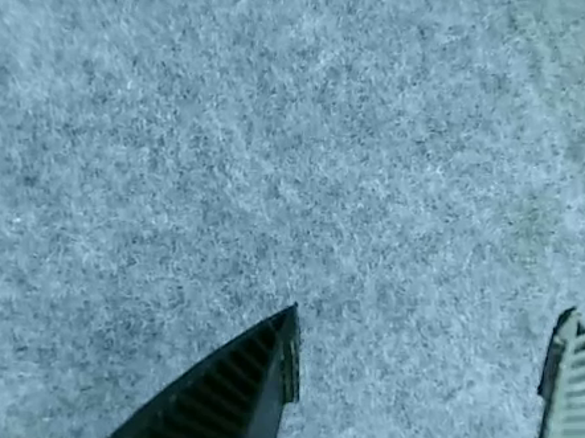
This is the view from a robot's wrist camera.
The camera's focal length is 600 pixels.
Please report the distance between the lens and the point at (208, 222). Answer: Approx. 15.6 cm.
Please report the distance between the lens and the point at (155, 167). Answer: Approx. 15.6 cm.
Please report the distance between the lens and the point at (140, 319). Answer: Approx. 15.5 cm.
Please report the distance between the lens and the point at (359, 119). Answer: Approx. 15.7 cm.
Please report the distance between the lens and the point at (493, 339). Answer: Approx. 15.6 cm.
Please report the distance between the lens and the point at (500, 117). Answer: Approx. 15.8 cm.
